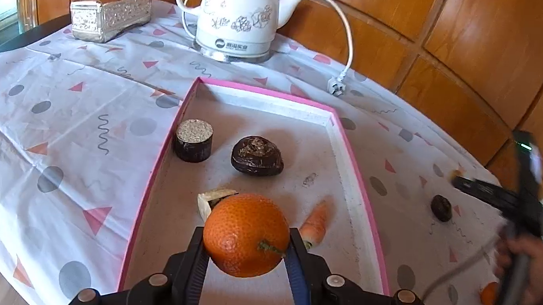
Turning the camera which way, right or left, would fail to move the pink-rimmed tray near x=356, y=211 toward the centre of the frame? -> left
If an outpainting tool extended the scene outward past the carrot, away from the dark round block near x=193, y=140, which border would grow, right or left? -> right
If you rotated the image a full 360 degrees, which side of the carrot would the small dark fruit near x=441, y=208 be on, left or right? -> right
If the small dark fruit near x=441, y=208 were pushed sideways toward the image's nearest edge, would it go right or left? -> right
